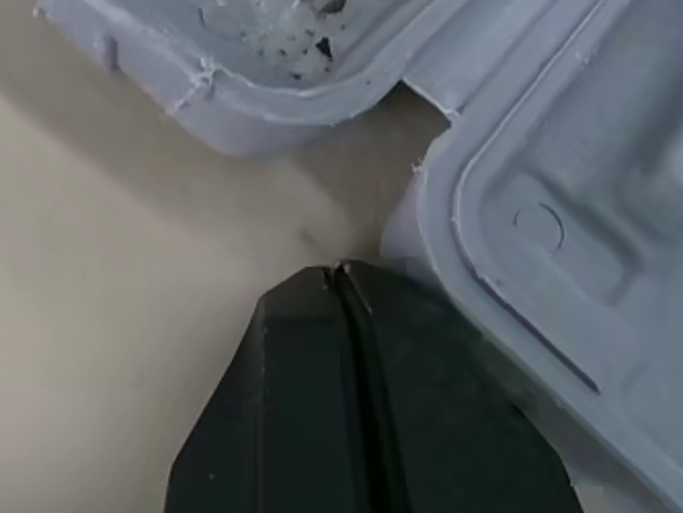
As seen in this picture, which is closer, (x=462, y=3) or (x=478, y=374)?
(x=478, y=374)

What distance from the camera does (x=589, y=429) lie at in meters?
0.09

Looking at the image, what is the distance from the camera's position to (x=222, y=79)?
0.285ft

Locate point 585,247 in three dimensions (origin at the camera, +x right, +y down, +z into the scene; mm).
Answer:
(31, -1, 106)

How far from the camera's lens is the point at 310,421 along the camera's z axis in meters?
0.07

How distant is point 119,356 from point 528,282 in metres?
0.05

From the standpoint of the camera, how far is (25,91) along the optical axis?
9.9cm

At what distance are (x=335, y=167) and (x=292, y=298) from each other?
0.03 metres

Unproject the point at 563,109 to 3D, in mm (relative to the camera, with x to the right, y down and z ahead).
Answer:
(29, -20, 110)

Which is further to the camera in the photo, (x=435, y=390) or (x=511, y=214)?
(x=511, y=214)

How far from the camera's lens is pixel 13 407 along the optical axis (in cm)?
8.7

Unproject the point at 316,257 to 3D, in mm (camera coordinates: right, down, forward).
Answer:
(-4, 0, 104)

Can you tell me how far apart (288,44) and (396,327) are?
1.73 inches

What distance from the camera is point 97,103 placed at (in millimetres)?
101

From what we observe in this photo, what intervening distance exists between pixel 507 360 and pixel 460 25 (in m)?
0.04

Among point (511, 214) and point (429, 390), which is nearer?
point (429, 390)

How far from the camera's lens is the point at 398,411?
0.07 m

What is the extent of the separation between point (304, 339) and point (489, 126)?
3.6 cm

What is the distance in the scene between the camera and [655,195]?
0.371ft

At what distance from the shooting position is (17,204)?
0.312 ft

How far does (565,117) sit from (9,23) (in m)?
0.07
